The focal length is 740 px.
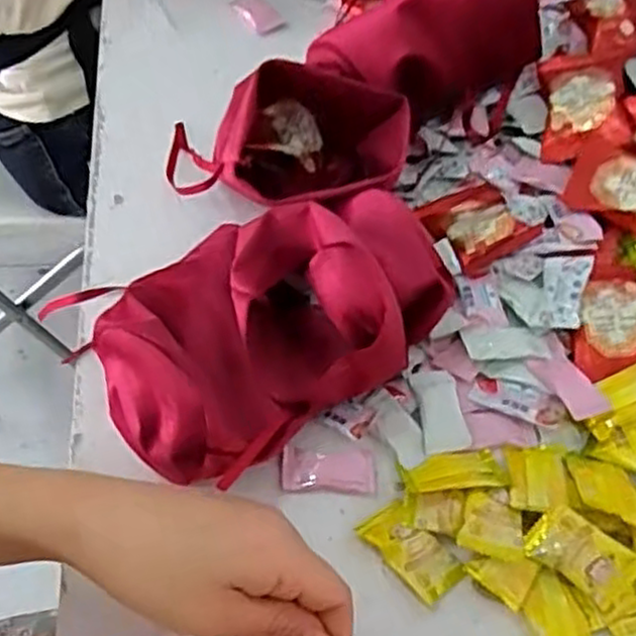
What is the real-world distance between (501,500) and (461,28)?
298 mm

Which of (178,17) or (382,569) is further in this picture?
(178,17)

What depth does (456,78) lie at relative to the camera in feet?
1.762

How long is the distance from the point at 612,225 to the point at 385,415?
0.203 meters

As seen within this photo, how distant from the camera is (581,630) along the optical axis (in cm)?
37.6

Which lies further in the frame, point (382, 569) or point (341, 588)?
point (382, 569)

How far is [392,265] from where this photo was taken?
435 mm

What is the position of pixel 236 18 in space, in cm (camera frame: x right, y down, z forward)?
(-7.1, -23.8, 66.1)

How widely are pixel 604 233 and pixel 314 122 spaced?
0.204 m

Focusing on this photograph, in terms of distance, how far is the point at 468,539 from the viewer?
1.273 ft

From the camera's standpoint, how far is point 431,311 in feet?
1.437

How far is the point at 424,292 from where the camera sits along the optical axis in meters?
0.430

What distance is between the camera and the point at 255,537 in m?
0.275

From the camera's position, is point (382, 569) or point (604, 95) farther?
point (604, 95)

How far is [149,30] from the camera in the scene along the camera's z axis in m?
0.653

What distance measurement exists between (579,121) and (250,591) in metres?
0.408

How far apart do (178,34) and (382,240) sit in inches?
12.38

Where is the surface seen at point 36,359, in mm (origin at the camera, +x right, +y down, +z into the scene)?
(-538, 82, 1368)

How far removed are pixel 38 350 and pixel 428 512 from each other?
1133 mm

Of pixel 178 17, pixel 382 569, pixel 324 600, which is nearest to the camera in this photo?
pixel 324 600

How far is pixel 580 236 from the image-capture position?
1.673 ft

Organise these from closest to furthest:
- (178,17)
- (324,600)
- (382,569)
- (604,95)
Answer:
(324,600), (382,569), (604,95), (178,17)

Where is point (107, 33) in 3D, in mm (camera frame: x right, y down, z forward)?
(-179, -231, 656)
